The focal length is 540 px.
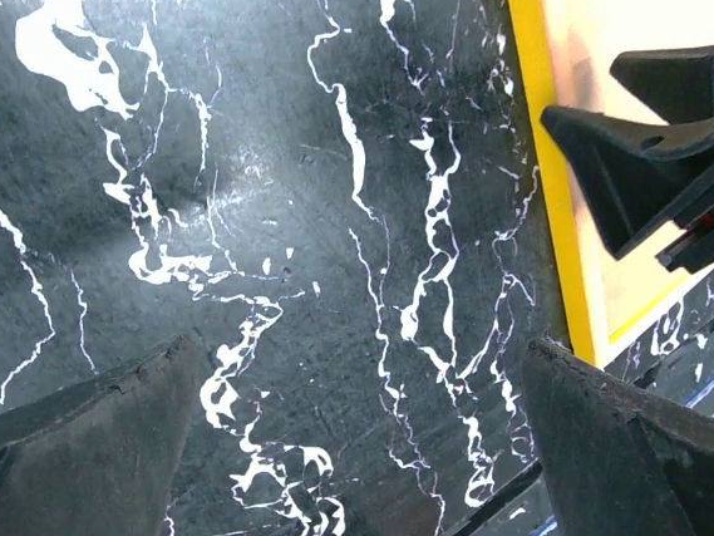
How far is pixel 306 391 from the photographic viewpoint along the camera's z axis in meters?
0.272

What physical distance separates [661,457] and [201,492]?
9.13 inches

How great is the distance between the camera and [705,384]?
53.3 cm

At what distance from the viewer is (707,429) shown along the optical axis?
81 millimetres

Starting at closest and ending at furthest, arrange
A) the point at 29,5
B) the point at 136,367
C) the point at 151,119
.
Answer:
the point at 136,367 → the point at 29,5 → the point at 151,119

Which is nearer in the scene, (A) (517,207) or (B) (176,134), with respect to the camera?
(B) (176,134)

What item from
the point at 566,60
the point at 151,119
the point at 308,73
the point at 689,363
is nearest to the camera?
the point at 151,119

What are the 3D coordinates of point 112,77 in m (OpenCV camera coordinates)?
(-0.082, -0.064, 0.183)

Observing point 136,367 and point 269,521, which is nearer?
point 136,367

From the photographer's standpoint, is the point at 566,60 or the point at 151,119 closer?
the point at 151,119

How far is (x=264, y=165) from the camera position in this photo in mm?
221

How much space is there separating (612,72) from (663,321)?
0.254 meters

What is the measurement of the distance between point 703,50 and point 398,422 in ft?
0.778

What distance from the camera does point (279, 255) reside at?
9.38 inches

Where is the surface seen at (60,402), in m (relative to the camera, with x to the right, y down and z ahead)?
(-0.053, 0.024, 0.096)

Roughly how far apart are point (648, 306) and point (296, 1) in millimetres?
330

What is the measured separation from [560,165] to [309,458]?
0.688ft

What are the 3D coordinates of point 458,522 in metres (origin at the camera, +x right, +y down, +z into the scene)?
(0.074, 0.185, 0.386)

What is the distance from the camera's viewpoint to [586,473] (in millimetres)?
104

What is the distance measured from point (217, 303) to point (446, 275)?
12.6cm

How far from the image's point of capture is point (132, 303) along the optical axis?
212mm

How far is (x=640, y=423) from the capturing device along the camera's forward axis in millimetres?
85

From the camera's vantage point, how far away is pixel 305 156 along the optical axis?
0.229 metres
